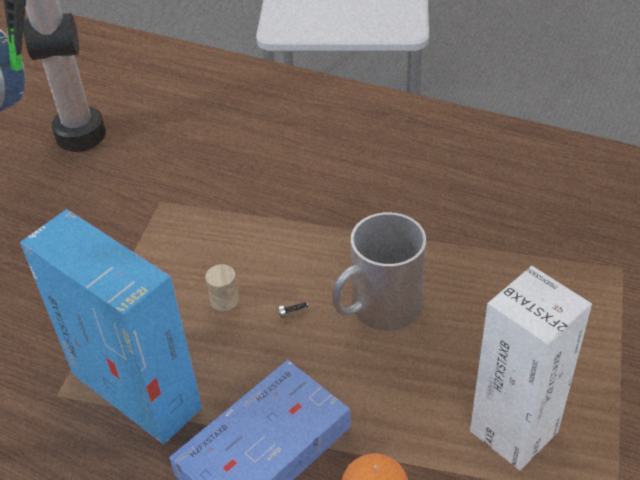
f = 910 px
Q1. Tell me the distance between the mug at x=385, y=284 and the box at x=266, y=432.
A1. roughly 21.0 cm

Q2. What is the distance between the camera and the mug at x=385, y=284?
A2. roughly 100.9 cm

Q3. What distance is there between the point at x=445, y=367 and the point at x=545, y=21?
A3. roughly 237.6 cm

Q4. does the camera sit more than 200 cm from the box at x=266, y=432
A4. no

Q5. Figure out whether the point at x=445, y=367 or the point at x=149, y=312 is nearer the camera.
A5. the point at x=149, y=312

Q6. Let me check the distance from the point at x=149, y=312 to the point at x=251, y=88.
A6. roughly 64.7 cm

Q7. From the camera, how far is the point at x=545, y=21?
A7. roughly 313.2 cm

